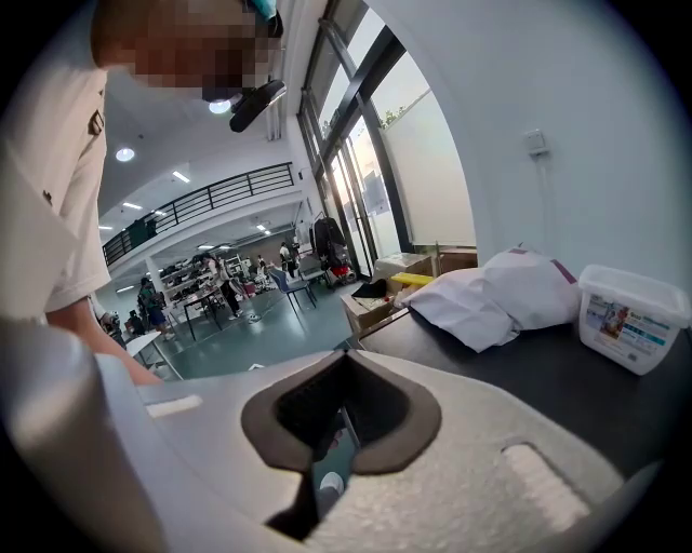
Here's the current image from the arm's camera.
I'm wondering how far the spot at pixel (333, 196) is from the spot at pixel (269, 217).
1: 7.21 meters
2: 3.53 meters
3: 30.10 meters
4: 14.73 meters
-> 2
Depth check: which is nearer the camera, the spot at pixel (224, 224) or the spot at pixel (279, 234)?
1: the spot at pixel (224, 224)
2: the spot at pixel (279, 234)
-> 1
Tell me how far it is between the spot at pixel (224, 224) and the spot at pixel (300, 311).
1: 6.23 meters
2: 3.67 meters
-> 2
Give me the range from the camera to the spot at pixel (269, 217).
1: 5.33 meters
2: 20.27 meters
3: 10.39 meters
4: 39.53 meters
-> 1
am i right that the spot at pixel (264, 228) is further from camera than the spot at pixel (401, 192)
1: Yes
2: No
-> 1
